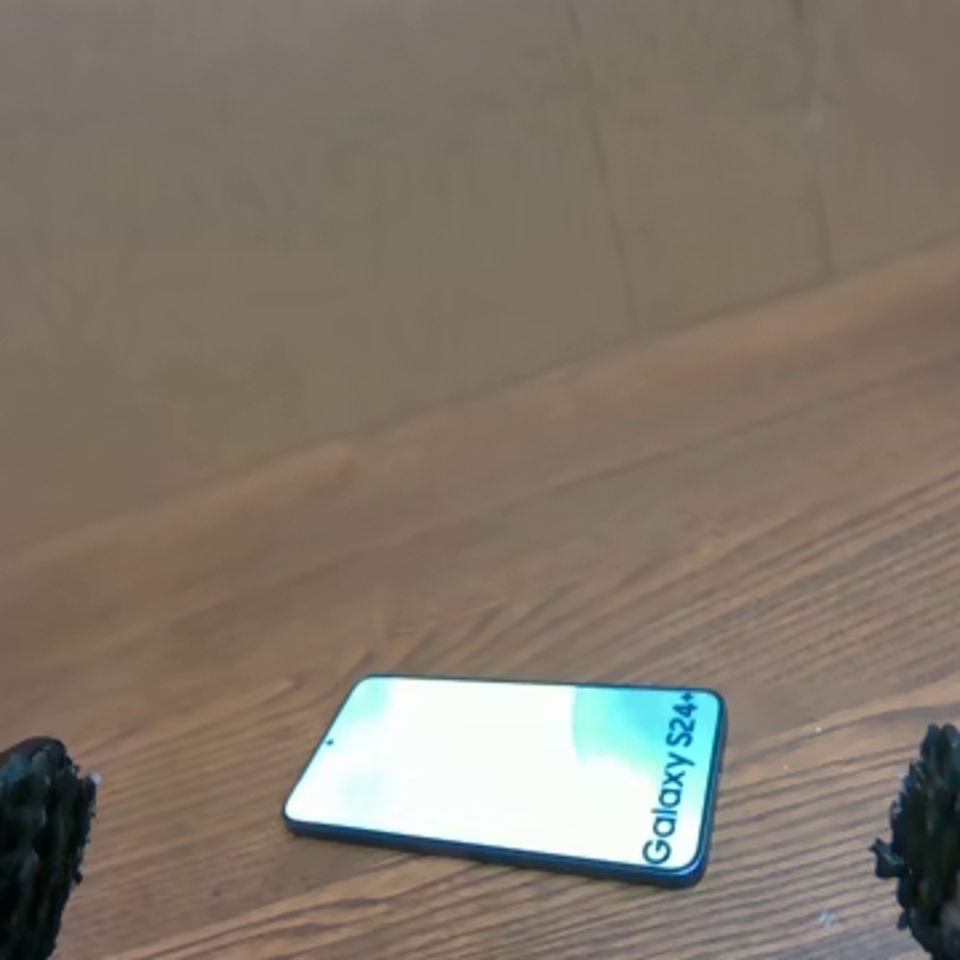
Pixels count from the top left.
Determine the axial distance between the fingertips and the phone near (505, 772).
0.162 metres

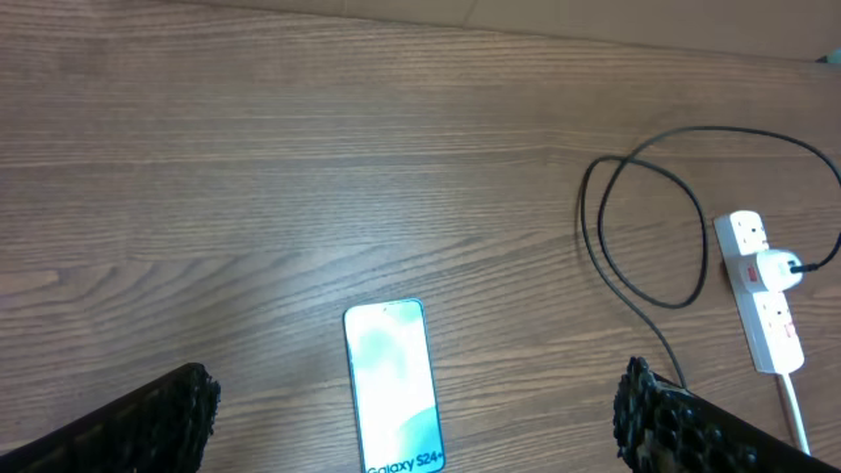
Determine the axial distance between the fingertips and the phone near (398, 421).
0.204 metres

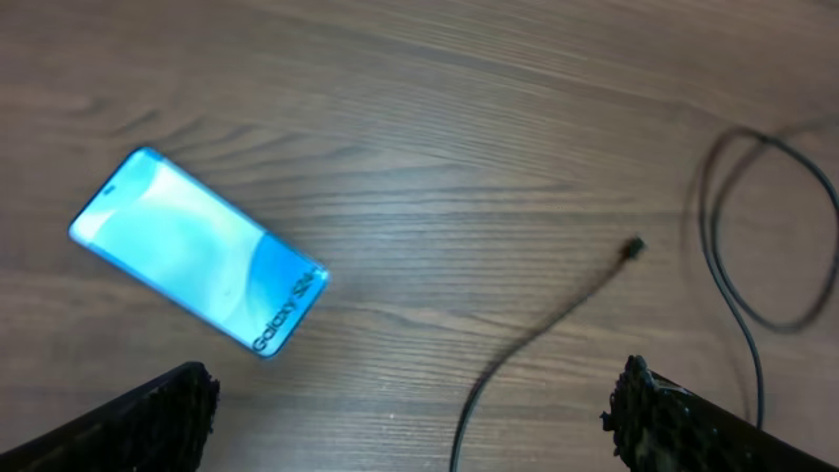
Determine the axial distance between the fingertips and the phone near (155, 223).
0.188 metres

